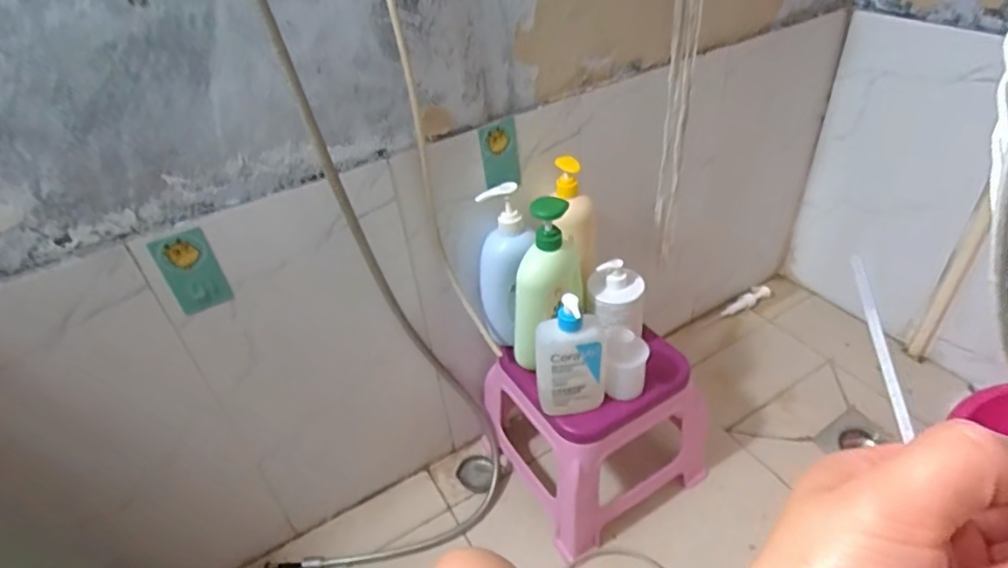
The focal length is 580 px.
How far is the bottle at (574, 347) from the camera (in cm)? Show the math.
Endpoints: (568, 292), (568, 415)
Real span ≈ 16.7 cm
Span in pixels = 415 - 292 = 123 px
Distance = focal length * real span / span in pixels = 580 * 16.7 / 123 = 78.7 cm
